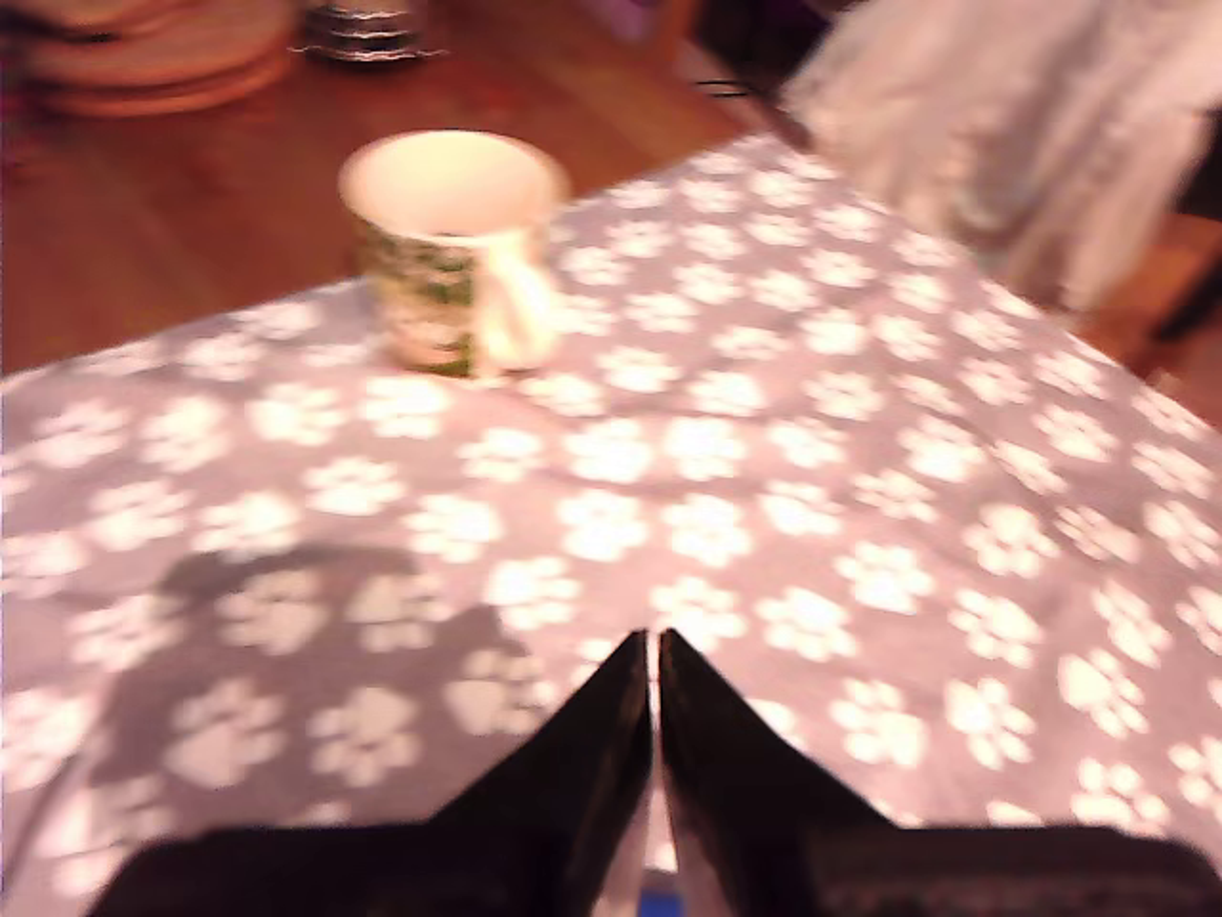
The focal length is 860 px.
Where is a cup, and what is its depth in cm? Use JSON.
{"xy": [451, 209], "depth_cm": 40.0}
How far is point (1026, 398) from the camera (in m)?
0.42
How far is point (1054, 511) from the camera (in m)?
0.37
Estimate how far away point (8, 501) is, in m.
0.32
